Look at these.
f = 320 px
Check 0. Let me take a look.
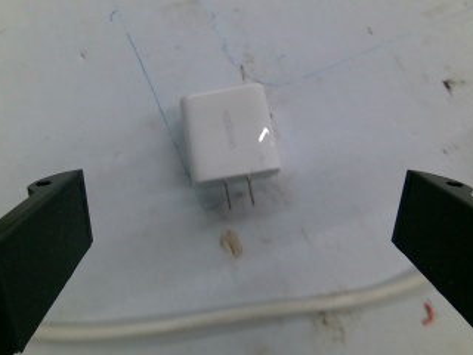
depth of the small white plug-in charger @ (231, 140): 168 mm
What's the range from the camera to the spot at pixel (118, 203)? 185 mm
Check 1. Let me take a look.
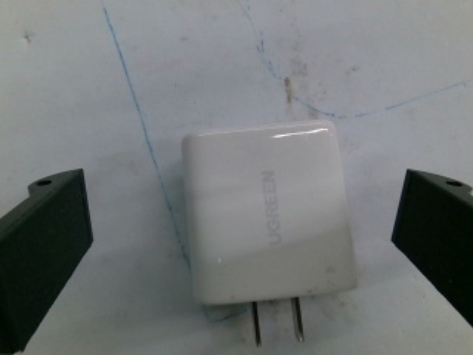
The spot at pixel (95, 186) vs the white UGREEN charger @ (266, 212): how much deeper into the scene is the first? 23 mm
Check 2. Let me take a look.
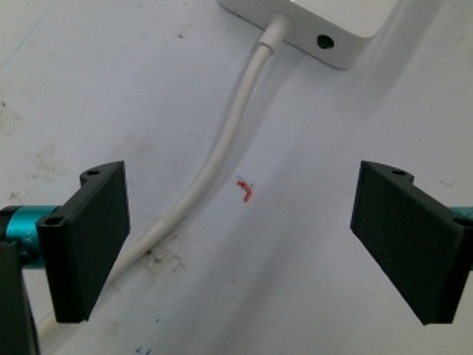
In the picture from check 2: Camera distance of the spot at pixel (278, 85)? 175 mm
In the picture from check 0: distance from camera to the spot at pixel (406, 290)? 183 mm
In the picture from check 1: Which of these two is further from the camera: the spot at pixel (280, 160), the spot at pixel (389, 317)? the spot at pixel (389, 317)
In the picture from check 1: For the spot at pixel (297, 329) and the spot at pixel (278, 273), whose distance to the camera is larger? the spot at pixel (297, 329)
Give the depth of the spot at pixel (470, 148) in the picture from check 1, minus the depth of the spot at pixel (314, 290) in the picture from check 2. -30 mm
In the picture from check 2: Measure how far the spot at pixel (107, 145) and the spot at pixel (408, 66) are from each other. 168 mm
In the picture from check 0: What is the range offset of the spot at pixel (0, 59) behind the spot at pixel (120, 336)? 28 mm
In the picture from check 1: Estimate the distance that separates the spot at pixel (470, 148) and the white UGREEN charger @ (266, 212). 90 mm
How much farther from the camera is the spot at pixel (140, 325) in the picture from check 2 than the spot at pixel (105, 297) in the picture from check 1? 42 mm
